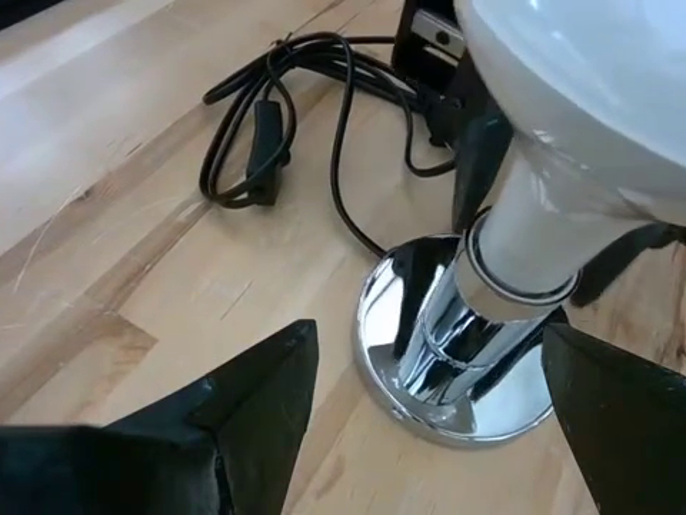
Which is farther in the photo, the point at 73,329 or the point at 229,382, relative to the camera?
the point at 73,329

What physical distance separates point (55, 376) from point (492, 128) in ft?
0.64

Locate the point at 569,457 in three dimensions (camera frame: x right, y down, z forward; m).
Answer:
(0.095, 0.084, 0.186)

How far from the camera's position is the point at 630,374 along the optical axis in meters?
0.07

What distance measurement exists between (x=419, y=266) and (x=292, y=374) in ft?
0.46

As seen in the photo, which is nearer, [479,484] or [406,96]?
[479,484]

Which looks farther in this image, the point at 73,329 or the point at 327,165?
the point at 327,165

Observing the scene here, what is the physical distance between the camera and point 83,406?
0.19 meters

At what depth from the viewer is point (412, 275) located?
216 mm

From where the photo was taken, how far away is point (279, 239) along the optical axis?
237 millimetres

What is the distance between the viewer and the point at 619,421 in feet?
0.23

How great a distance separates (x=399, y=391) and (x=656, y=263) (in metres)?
0.17

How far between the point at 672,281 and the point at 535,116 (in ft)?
0.74

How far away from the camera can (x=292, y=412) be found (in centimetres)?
8.8

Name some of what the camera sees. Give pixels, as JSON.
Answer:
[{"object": "black cord", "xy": [273, 120]}]

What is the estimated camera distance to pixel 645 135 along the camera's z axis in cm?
6.2

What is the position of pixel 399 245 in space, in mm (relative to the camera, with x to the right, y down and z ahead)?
(30, -6, 240)

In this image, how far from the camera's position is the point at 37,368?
19.4 cm
